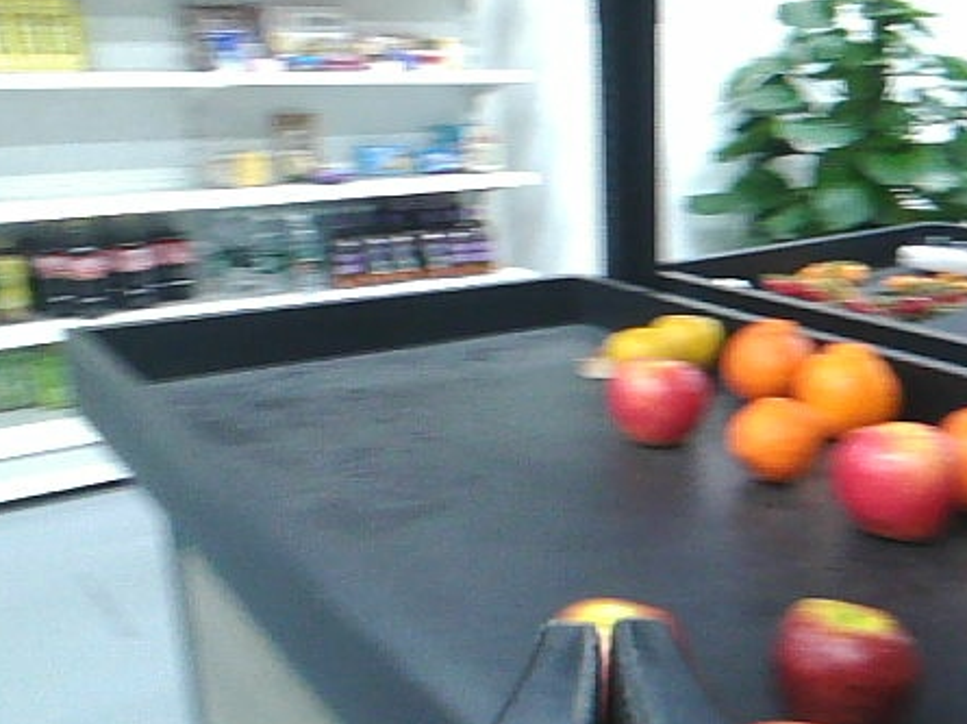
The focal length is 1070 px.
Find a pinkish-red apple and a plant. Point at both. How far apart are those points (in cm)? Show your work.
Pinkish-red apple: pixel (889, 466), depth ≈ 83.3 cm
Plant: pixel (855, 129), depth ≈ 282.2 cm
Gap in the image plane ≈ 93.8 cm
Depth gap = 282.2 - 83.3 = 198.9 cm
Total distance = √(gap in the image plane² + depth gap²) = √(93.8² + 198.9²) = 219.9 cm
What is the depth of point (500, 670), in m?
0.68
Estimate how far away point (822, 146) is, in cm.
281.3
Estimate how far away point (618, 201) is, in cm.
155.9
